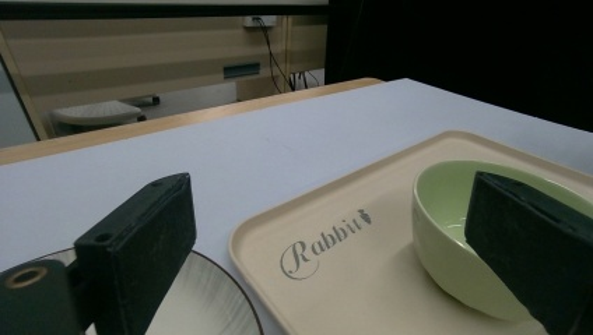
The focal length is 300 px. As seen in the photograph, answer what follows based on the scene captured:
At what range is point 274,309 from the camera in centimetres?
18.7

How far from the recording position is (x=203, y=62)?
1385 mm

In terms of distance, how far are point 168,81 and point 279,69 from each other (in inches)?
22.74

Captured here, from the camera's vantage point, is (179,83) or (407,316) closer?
(407,316)

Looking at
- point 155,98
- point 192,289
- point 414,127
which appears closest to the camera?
point 192,289

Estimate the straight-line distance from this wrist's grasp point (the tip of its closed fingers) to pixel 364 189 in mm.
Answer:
208

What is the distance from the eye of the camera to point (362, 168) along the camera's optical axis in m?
0.329

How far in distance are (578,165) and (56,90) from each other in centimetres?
145.8

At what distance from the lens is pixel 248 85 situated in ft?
5.999

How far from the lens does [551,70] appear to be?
77.0 cm

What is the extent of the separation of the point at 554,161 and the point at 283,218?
372 millimetres

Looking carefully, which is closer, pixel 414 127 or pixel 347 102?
pixel 414 127

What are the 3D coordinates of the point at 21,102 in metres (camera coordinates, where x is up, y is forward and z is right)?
(0.230, 1.060, -0.968)

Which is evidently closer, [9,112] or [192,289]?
[192,289]

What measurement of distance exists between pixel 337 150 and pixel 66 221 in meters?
0.288

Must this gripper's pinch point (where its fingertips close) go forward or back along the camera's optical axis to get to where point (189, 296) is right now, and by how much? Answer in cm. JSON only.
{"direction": "forward", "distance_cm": 7.2}

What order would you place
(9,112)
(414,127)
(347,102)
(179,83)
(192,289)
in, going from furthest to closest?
1. (179,83)
2. (9,112)
3. (347,102)
4. (414,127)
5. (192,289)

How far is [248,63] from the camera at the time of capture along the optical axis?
4.990ft

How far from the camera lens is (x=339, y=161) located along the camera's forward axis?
0.364 m

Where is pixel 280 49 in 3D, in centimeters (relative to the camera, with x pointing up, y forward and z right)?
(61.8, 157.9, -8.5)

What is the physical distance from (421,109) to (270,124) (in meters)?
0.277

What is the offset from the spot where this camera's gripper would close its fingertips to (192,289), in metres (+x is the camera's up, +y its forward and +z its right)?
(-0.068, 0.073, -0.074)

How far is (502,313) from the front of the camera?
178mm

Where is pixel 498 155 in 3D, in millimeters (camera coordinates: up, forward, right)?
(16, 396, 265)

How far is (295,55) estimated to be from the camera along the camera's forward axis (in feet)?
5.410

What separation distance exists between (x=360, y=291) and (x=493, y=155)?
0.300m

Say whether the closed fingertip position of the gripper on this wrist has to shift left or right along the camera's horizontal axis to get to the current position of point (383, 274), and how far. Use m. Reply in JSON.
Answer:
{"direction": "right", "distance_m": 0.055}
